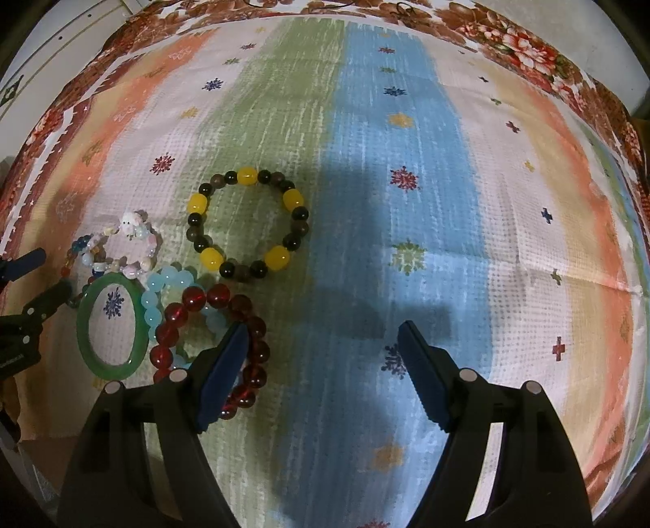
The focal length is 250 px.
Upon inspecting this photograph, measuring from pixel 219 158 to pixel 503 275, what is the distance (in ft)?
0.73

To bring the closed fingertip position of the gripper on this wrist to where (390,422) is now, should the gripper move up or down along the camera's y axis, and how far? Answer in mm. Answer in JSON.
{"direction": "down", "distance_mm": 51}

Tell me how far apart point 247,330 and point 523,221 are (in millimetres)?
213

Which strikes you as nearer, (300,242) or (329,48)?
(300,242)

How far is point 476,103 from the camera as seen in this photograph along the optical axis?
0.670 feet

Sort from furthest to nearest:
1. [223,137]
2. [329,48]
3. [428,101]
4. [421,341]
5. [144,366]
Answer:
1. [329,48]
2. [428,101]
3. [223,137]
4. [144,366]
5. [421,341]

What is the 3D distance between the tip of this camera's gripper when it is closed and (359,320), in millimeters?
19

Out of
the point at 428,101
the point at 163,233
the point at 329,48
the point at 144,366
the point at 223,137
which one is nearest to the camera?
the point at 144,366

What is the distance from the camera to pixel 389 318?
0.432 ft

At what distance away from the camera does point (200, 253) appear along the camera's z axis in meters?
0.14

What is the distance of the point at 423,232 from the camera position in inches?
5.85

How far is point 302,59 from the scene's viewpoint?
0.22m

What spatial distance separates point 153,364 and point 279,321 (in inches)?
3.12

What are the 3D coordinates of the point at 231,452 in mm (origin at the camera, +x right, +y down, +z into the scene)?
(-53, 107, 103)

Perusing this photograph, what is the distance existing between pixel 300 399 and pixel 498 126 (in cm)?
30.6

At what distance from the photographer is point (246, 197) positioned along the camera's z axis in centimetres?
15.5

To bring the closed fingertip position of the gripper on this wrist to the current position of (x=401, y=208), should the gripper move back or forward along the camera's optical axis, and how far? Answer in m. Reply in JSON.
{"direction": "forward", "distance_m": 0.025}

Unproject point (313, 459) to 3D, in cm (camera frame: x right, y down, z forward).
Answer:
(-0.6, 10.7, 10.4)

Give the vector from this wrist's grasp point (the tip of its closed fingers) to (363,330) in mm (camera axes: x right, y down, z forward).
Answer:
(19, 0, 1)

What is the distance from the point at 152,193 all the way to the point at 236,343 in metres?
0.14

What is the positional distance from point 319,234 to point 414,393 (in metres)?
0.11

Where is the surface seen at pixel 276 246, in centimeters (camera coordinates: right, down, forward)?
(-2.7, -0.9, 13.9)

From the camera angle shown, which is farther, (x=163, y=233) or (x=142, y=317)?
(x=163, y=233)

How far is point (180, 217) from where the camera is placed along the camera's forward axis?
0.15 metres

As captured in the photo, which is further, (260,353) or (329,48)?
(329,48)

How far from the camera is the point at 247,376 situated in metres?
0.12

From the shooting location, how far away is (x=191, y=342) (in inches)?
4.84
